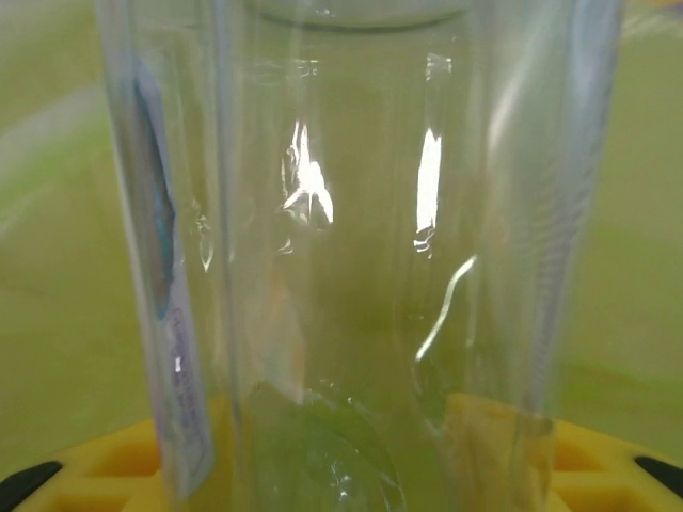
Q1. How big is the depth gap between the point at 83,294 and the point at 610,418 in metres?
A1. 0.027 m

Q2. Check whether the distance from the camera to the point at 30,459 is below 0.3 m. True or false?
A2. True

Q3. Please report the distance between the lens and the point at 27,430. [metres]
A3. 0.164 m

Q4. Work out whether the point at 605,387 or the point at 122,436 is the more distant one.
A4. The point at 605,387

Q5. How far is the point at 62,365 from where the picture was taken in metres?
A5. 0.176 m

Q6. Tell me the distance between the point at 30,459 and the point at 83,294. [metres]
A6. 0.067 m

